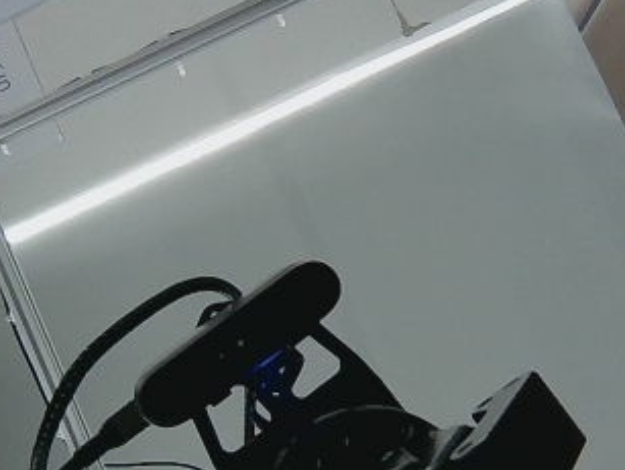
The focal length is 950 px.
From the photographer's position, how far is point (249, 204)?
2.606 metres

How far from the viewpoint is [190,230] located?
261.5 cm

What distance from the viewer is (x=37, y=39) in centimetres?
282.4

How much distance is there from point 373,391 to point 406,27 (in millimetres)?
2352

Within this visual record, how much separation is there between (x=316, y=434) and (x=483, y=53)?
237.3cm

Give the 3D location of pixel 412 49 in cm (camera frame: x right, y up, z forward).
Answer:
(26.9, 49.6, 260.6)

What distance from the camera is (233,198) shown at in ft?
8.572

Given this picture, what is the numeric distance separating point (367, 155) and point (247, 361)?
2.273m

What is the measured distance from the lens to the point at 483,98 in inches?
101.00

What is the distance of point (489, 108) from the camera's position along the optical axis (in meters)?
2.561

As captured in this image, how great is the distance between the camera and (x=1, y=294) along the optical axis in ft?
4.721

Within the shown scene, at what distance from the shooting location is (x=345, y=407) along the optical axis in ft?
1.127

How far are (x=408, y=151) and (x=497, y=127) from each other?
0.801 ft

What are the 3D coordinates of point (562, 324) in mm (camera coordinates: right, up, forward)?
(658, -236, 2482)

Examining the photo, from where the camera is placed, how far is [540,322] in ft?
8.162

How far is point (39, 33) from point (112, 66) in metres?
1.477

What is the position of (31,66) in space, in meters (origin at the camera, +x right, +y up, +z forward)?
(-0.822, 0.492, 2.817)
